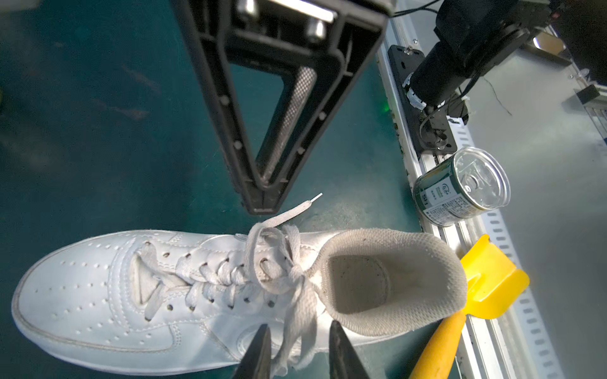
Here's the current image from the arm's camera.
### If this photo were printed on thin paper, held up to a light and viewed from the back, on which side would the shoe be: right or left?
right

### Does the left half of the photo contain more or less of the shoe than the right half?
more

